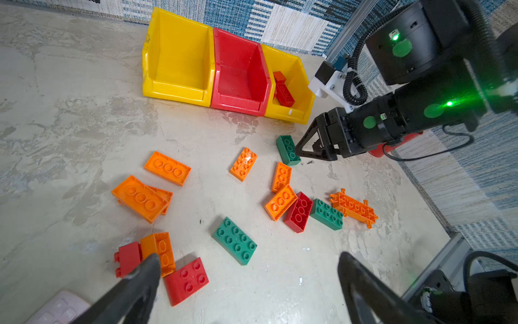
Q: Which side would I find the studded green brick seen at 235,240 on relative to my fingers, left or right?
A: left
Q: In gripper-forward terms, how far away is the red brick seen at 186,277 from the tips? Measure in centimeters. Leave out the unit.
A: 7.8
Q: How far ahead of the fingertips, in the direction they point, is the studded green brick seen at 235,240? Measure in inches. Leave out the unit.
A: 5.0
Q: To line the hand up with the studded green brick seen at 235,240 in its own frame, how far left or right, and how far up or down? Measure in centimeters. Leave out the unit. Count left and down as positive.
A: (1.8, 13.9)
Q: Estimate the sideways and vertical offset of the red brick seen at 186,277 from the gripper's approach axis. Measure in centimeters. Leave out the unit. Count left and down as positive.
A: (7.6, 13.8)
